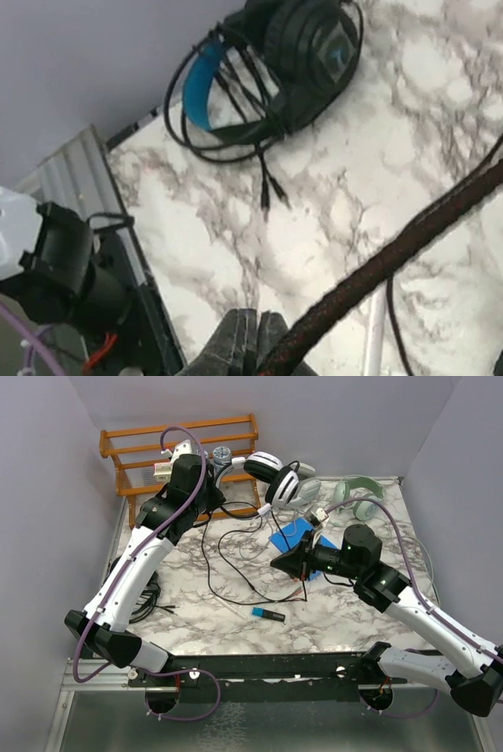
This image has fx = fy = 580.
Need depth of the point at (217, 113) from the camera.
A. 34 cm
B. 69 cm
B
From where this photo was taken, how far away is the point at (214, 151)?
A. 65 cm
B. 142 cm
A
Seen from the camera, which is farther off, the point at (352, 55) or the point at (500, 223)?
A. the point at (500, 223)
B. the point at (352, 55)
B
